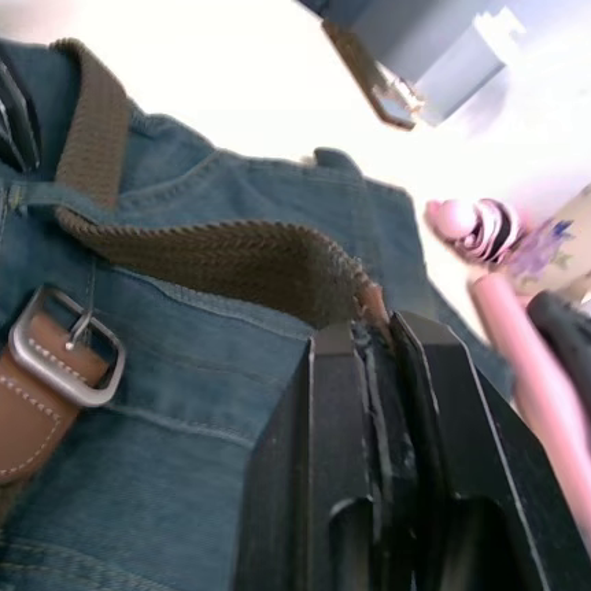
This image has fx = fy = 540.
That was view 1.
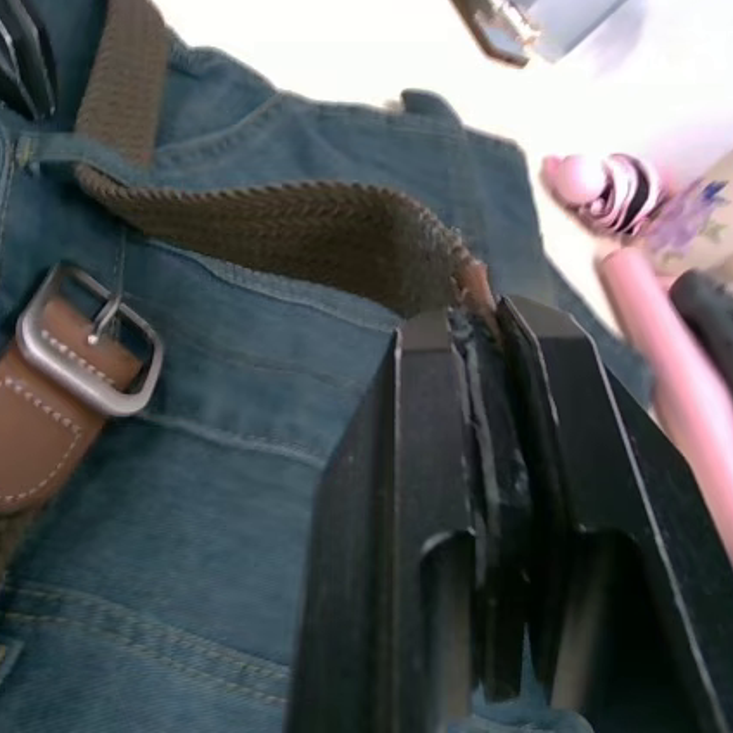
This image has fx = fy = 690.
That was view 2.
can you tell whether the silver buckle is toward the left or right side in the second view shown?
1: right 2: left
2
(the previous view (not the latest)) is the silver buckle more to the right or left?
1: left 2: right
1
